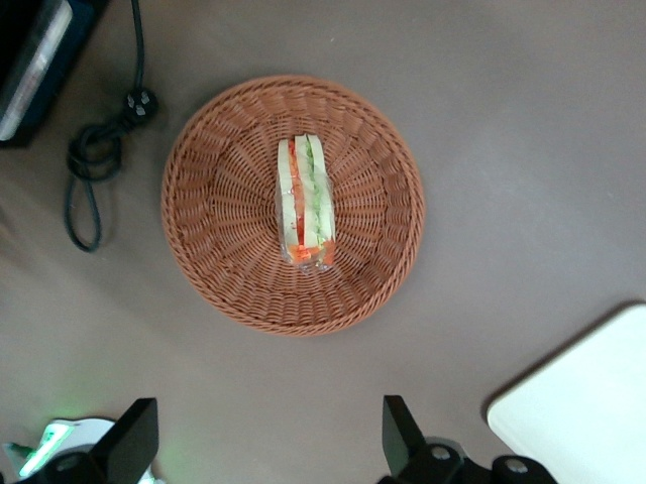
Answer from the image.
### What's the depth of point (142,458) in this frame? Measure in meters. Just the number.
0.129

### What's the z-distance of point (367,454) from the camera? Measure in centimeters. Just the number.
58.5

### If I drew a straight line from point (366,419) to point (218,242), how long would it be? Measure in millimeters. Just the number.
332

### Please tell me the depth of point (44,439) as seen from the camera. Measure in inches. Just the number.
23.3

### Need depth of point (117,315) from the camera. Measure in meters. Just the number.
0.547

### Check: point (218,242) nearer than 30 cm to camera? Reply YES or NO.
NO.

